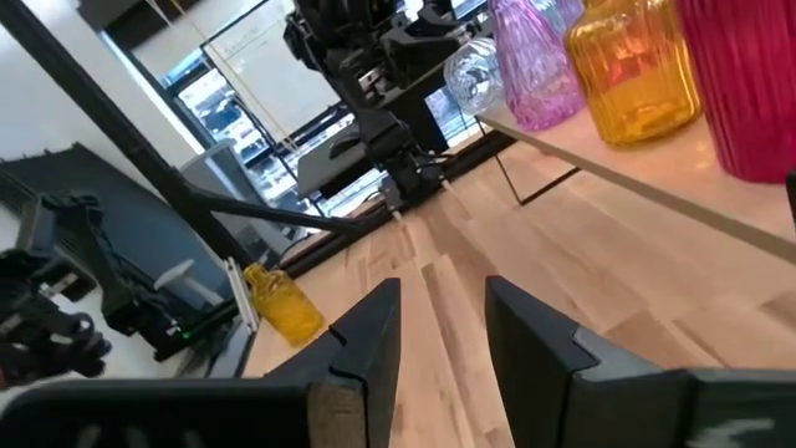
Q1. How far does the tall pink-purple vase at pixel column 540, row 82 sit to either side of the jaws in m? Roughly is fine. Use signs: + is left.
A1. -0.10

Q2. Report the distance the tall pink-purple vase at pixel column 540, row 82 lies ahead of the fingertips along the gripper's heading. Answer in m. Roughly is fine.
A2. 0.26

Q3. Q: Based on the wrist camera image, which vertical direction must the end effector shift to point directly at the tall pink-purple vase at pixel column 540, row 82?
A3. up

